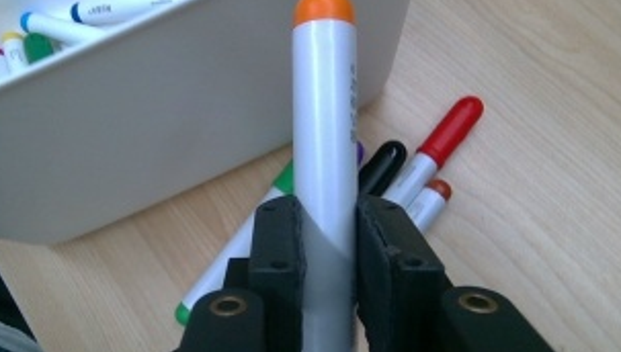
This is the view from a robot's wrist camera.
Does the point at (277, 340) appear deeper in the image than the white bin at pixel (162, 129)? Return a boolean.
False
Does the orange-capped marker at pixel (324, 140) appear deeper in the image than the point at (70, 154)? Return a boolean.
False
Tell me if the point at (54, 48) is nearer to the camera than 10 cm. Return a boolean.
False
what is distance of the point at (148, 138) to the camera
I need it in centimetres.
17.9 cm
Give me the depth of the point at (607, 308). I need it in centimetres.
22.9 cm
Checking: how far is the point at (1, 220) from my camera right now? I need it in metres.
0.190 m
